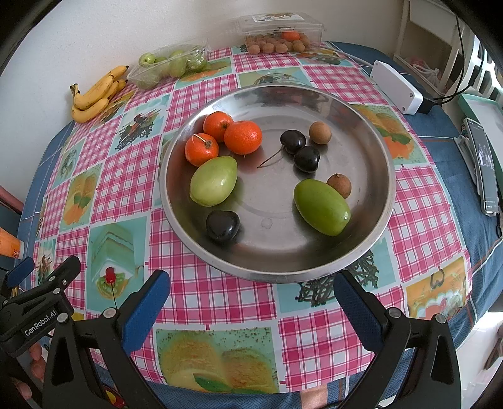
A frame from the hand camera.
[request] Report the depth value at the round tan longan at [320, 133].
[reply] Roughly 18.7 cm.
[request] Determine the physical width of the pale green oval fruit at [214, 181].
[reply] Roughly 4.0 cm.
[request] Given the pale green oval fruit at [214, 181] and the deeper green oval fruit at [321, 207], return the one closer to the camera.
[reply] The deeper green oval fruit.
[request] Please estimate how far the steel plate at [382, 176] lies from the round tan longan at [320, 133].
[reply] Roughly 8.1 cm.
